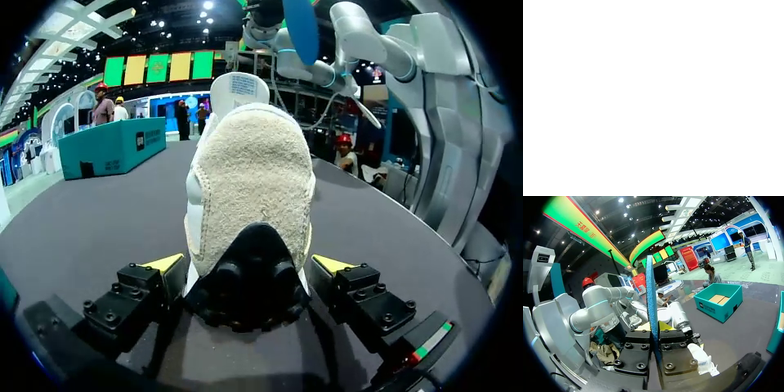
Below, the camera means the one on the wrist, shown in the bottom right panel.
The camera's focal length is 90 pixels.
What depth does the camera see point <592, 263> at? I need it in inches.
234.7

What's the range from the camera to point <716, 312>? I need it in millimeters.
469

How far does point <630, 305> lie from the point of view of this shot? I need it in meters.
0.663

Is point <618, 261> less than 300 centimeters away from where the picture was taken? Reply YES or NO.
NO.

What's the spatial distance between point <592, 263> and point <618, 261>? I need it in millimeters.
2546

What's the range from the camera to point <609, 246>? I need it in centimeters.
547.6

